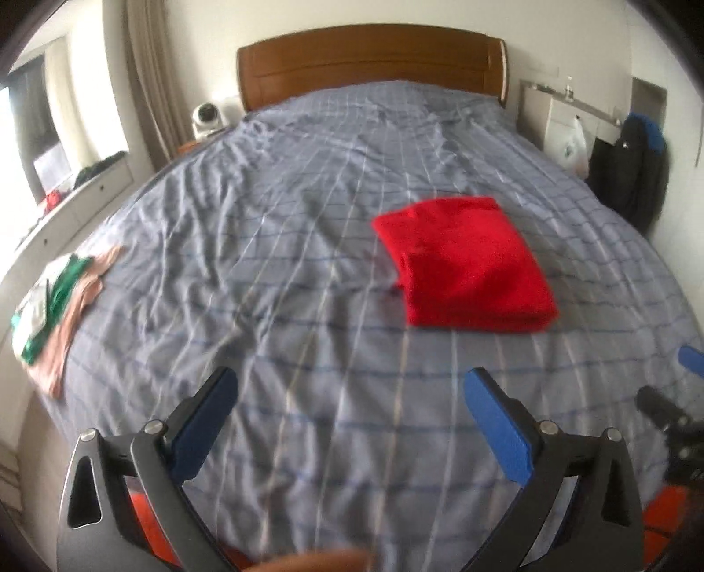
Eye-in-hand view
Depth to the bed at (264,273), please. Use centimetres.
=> 34.9 centimetres
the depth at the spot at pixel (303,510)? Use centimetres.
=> 16.6 centimetres
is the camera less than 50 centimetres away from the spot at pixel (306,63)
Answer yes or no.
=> no
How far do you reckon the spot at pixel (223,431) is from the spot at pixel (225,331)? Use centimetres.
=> 11.5 centimetres
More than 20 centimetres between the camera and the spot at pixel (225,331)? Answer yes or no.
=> yes
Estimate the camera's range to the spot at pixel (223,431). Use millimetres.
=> 207 millimetres
